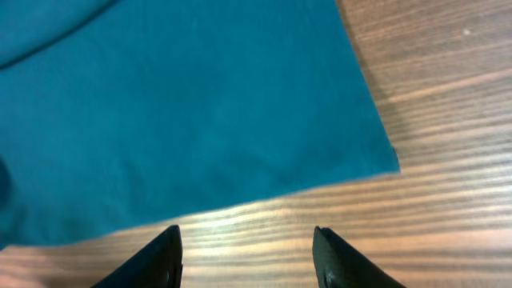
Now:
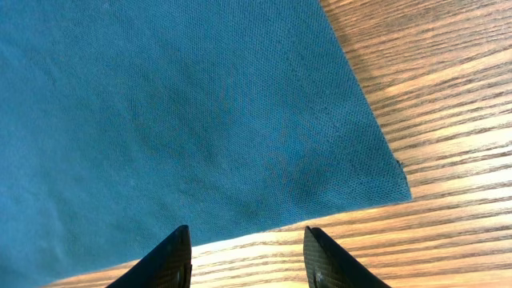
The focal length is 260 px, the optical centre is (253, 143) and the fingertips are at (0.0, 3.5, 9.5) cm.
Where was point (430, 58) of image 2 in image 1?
[418, 80]
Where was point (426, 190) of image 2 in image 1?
[412, 170]
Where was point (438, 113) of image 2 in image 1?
[422, 116]
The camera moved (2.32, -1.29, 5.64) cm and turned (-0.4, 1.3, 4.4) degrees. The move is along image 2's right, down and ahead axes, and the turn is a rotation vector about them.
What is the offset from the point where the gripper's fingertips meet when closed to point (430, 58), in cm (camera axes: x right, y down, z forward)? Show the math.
Same point in image 1: (418, 80)
Lens distortion: small
Without the rotation = (418, 80) rotated by (0.4, -1.3, -4.4) degrees = (405, 67)
Shift in x = 405 - 430 = -25 px
Pixels from centre = 405 - 253 = 152 px
Depth = (focal length * move right - pixels from centre * move ahead) / shift = (260 * 2.32 - 152 * 5.64) / (-25) = (603.2 - 857.28) / (-25) = -254.08 / (-25) = 10.2 cm
Right of the camera = (x - centre x) * depth / focal length = (430 - 253) * 10.2 / 260 = 6.9 cm
Down from the camera = (y - centre y) * depth / focal length = (58 - 143) * 10.2 / 260 = -3.3 cm
From the fingertips = (right, down, depth) - fingertips = (6.9, -3.3, 10.2) - (0.0, 3.5, 9.5) = (6.9, -6.8, 0.7) cm
If I closed now, would that point be between the fingertips? no
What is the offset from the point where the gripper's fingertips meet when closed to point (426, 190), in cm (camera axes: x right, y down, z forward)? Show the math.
Same point in image 1: (412, 170)
Lens distortion: small
Without the rotation = (412, 170) rotated by (0.4, -1.3, -4.4) degrees = (405, 156)
Shift in y = 156 - 190 = -34 px
Pixels from centre = 156 - 143 = 13 px
Depth = (focal length * move down - pixels from centre * move ahead) / shift = (260 * (-1.29) - 13 * 5.64) / (-34) = (-335.4 - 73.32) / (-34) = -408.72 / (-34) = 12.0 cm
Right of the camera = (x - centre x) * depth / focal length = (426 - 253) * 12.0 / 260 = 8.0 cm
Down from the camera = (y - centre y) * depth / focal length = (190 - 143) * 12.0 / 260 = 2.2 cm
From the fingertips = (right, down, depth) - fingertips = (8.0, 2.2, 12.0) - (0.0, 3.5, 9.5) = (8.0, -1.3, 2.5) cm
If I closed now, would that point be between the fingertips? no
